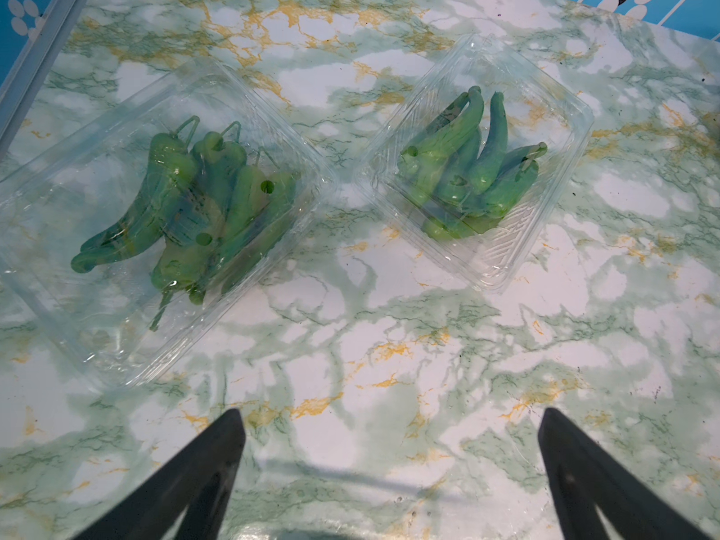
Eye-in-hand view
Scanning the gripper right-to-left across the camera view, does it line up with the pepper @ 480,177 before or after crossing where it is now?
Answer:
Before
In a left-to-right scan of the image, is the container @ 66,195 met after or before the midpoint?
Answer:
Before
